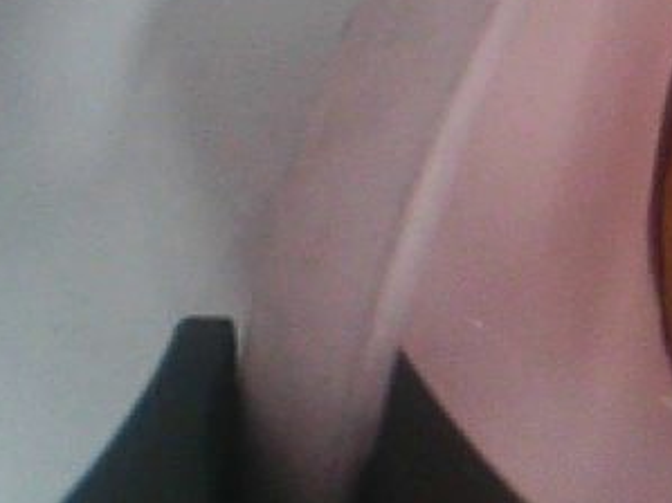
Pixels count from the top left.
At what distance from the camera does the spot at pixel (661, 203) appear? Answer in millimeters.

Its depth is about 166 millimeters.

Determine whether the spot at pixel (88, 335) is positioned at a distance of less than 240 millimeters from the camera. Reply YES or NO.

YES

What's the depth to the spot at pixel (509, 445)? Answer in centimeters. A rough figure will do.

15 centimeters, roughly.

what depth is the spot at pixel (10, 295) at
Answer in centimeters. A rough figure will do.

I'd say 17 centimeters.

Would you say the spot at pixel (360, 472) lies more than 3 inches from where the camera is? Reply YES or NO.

YES

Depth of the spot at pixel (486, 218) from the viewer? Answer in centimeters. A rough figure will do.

14 centimeters or so.

